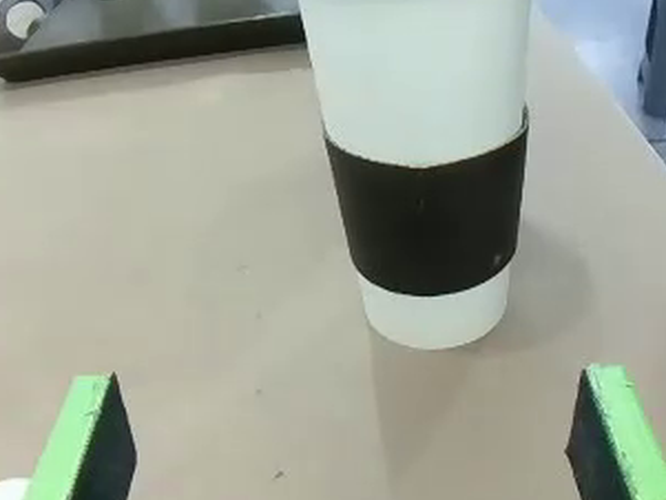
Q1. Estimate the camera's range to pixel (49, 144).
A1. 51 centimeters

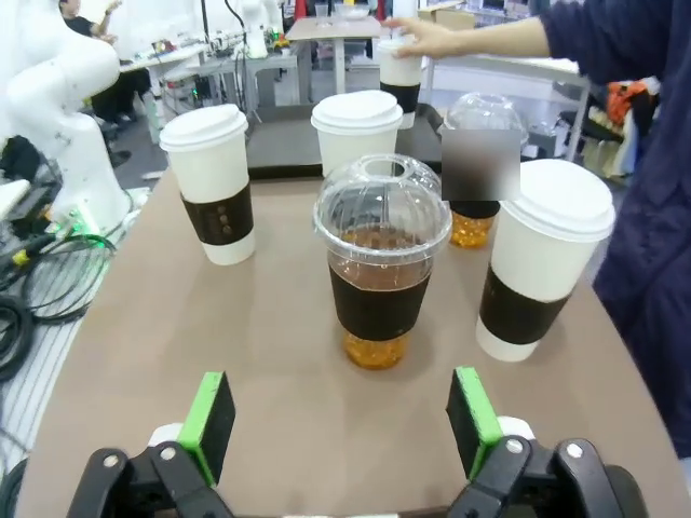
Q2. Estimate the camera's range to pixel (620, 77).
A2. 43 centimeters

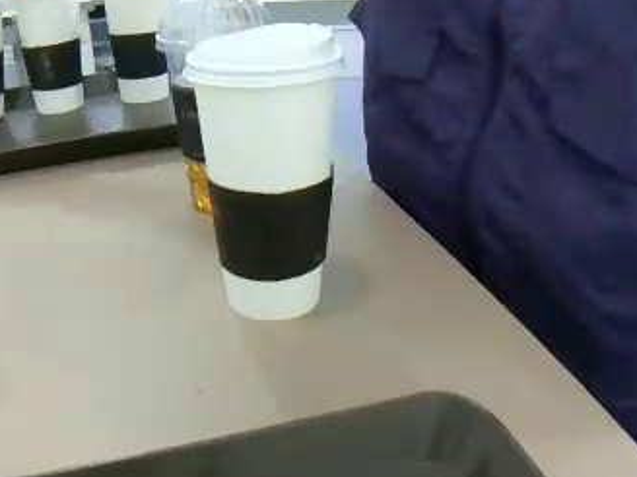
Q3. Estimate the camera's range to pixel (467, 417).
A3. 31 centimeters

